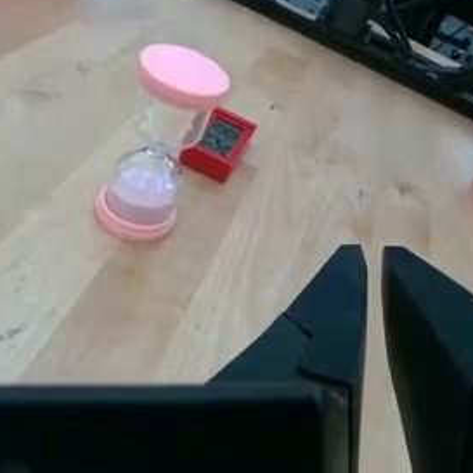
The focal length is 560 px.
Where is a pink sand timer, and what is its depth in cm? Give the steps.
Pixel: (163, 141)
Opposite edges: (134, 240), (190, 48)
Size in the image = √((190 - 134)² + (240 - 48)²) = 200 px
Real size ≈ 10.6 cm
Distance = focal length × real size / size in the image = 560 × 10.6 / 200 = 29.7 cm
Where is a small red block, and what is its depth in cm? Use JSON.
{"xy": [219, 141], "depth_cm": 38.7}
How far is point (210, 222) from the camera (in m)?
0.34
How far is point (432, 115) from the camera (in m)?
0.62
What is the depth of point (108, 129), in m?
0.37
